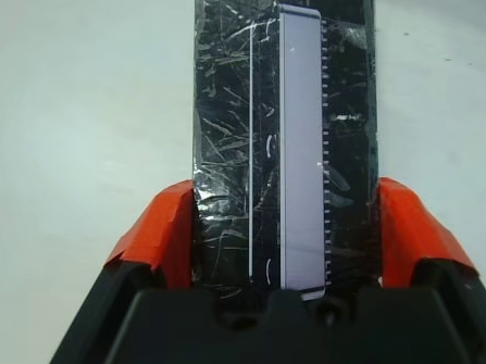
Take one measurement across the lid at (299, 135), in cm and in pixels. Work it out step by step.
Real span ≈ 6.5 cm
Opposite edges: (194, 139), (375, 133)
Apparent span = √((375 − 194)² + (139 − 133)²) = 181 px
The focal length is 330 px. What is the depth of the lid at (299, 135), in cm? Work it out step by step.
Depth = focal length × real span ÷ apparent span = 330 × 6.5 ÷ 181 = 11.9 cm
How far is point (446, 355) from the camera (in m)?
0.05
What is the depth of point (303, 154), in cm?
11.5
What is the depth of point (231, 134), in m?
0.12
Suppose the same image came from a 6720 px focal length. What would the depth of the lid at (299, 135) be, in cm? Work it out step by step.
Depth = focal length × real span ÷ apparent span = 6720 × 6.5 ÷ 181 = 241.3 cm
